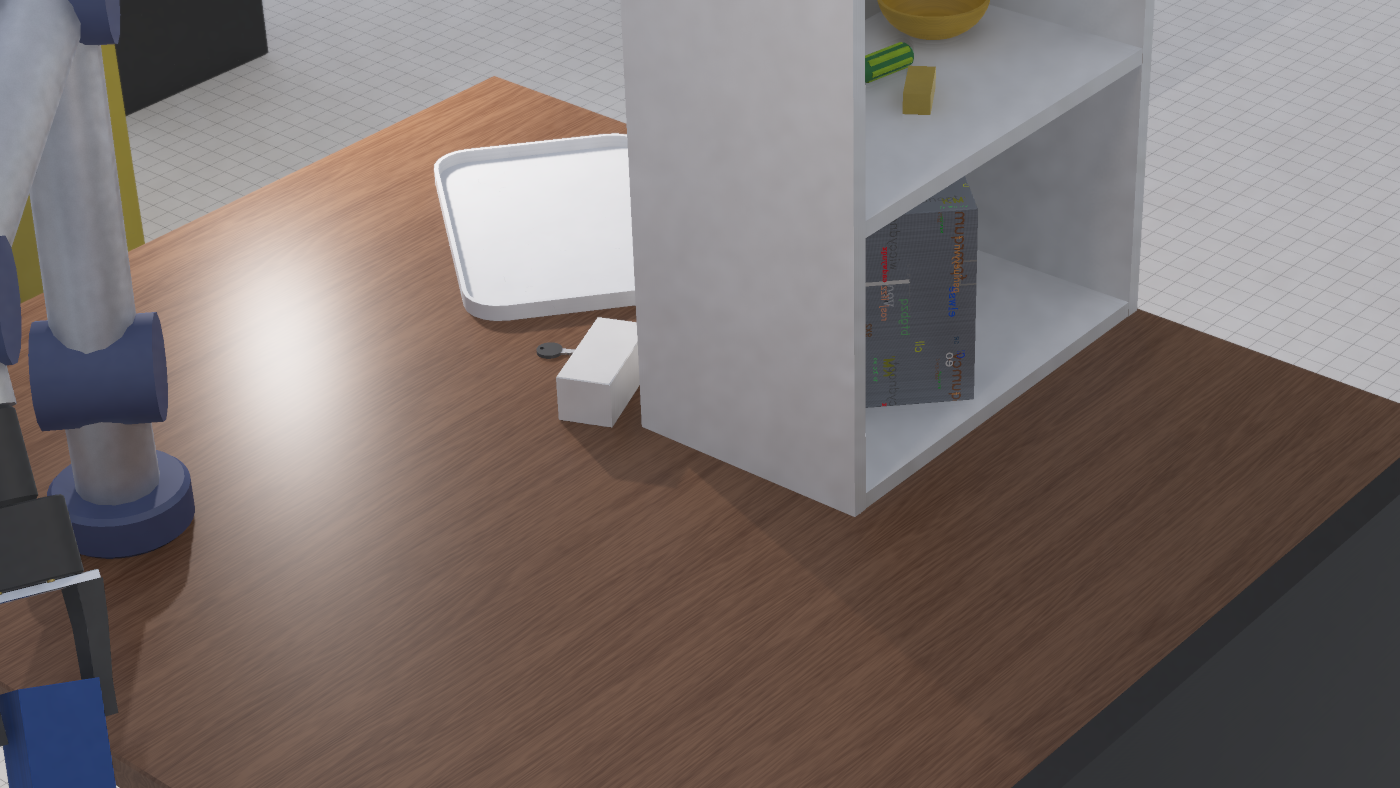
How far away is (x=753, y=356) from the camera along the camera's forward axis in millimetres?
2063

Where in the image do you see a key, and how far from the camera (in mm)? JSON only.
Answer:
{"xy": [552, 350], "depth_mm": 2281}

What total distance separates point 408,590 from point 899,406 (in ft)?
1.38

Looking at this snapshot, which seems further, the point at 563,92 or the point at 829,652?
the point at 563,92

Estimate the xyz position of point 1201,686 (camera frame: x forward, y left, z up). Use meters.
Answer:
(1.531, -0.274, -0.160)

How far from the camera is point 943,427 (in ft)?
7.03

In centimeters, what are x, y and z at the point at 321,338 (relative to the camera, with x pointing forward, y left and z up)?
(231.5, 31.3, 4.6)

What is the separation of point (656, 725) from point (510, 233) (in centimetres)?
70.9

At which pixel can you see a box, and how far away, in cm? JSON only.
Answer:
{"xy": [600, 374], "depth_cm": 217.4}

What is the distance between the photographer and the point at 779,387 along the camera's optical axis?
2.06 m

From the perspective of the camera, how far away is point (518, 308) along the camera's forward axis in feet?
7.63

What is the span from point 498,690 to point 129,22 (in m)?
2.49

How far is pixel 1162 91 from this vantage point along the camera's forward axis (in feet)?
13.71

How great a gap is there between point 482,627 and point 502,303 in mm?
436

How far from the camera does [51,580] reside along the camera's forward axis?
1.70 meters

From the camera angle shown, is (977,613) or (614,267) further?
(614,267)

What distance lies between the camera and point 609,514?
207.9 cm

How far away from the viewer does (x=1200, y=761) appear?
1.56m

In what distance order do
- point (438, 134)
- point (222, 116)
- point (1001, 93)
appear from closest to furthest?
point (1001, 93) → point (438, 134) → point (222, 116)
